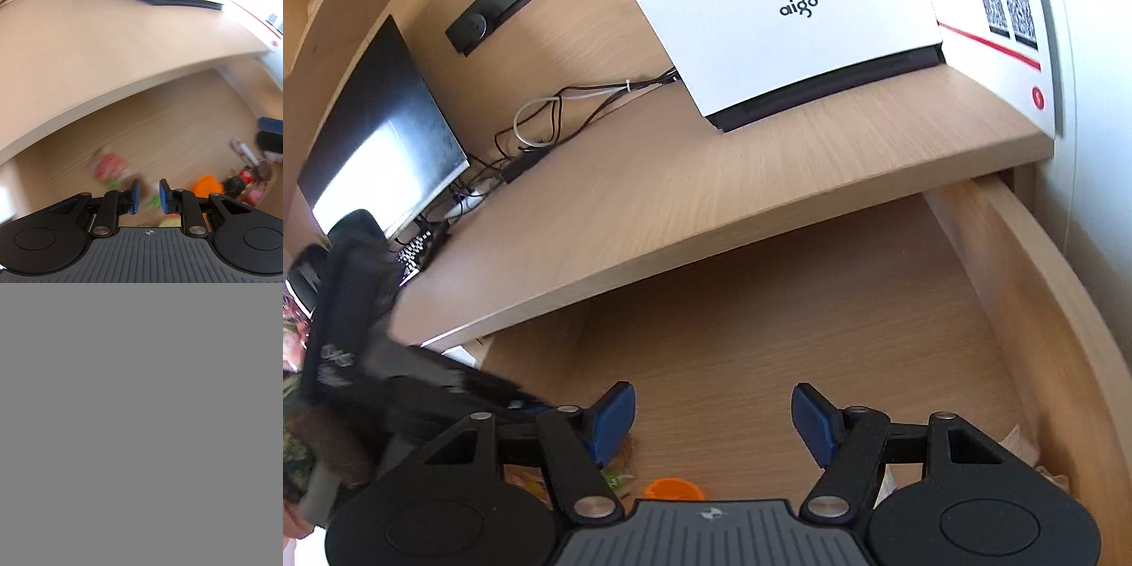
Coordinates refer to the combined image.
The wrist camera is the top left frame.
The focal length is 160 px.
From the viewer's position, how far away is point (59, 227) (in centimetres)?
6.1

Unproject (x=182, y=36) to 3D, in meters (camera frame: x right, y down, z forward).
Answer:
(0.051, -0.136, 0.176)

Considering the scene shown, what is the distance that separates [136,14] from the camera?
0.624ft

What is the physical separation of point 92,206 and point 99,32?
0.611 ft

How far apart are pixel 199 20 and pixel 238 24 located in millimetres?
136

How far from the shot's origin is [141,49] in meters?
0.15

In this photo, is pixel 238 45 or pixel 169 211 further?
pixel 238 45

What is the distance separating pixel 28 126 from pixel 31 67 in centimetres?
7.6

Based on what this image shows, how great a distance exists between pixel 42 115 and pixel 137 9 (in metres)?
0.22

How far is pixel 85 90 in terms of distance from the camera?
12.7 cm

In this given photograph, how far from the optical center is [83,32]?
6.38 inches

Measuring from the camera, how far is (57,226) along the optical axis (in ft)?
0.20

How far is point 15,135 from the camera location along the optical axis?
0.10 metres

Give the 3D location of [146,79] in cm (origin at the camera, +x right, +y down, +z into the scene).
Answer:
(0.4, -5.5, 13.9)

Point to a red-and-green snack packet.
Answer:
(112,168)

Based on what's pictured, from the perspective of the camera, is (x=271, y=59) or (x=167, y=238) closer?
(x=167, y=238)

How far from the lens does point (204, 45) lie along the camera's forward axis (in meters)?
0.17
